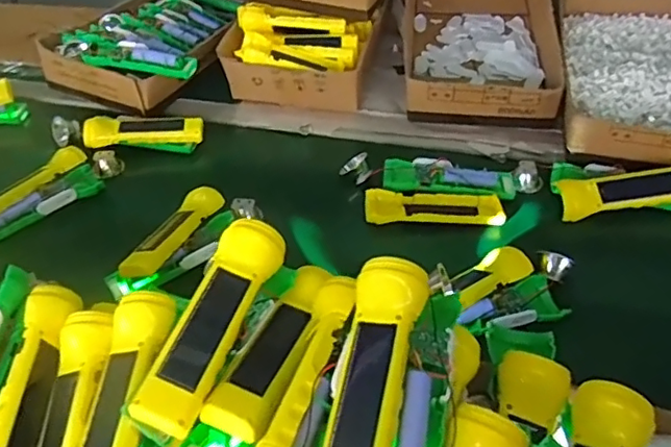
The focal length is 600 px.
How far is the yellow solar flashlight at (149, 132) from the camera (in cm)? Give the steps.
Opposite edges: (81, 134), (203, 135)
Actual span ≈ 17.7 cm
Span in the image = √((203 - 81)² + (135 - 134)²) = 122 px
Depth = focal length · actual span / span in the image = 600 · 17.7 / 122 = 87.0 cm
